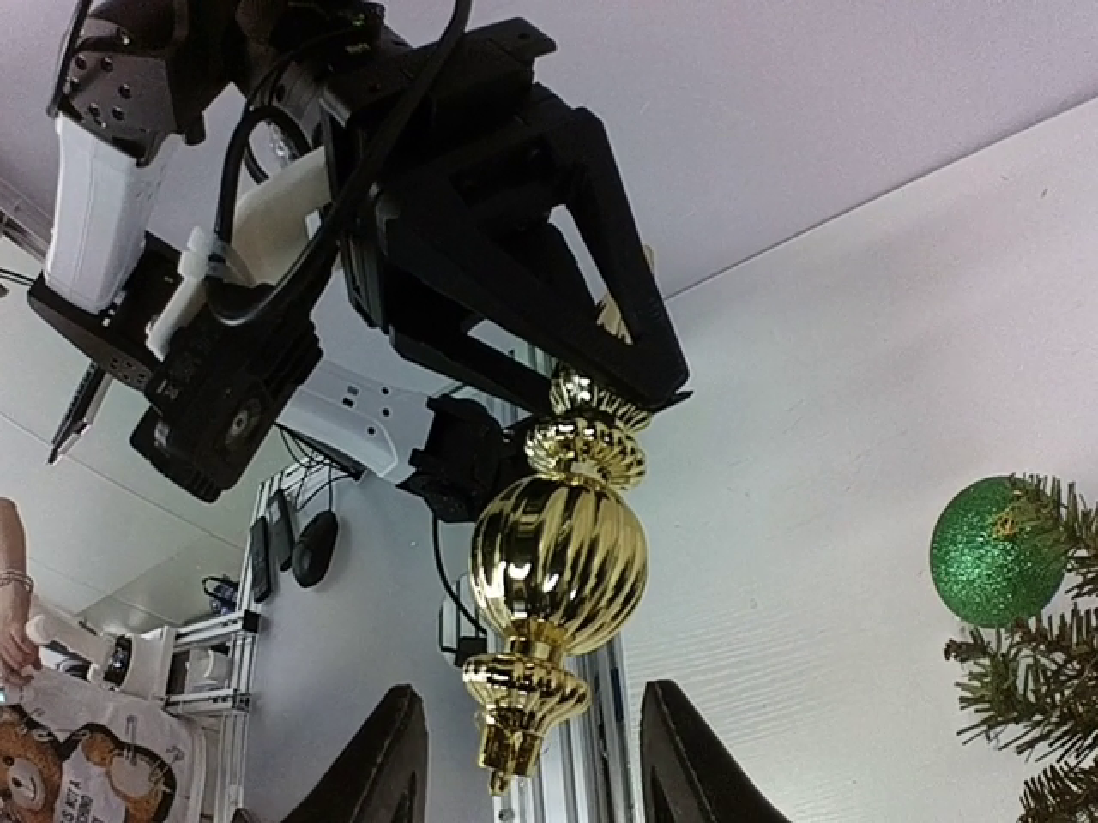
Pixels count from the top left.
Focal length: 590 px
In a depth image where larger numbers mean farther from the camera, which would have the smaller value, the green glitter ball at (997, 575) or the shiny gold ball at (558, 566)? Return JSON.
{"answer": "the shiny gold ball"}
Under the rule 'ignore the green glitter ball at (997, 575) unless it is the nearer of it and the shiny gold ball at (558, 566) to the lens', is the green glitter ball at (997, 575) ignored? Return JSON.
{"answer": "yes"}
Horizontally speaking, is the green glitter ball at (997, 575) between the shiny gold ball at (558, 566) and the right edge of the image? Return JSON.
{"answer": "yes"}
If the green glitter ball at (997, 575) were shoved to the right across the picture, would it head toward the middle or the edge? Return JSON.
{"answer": "the edge"}
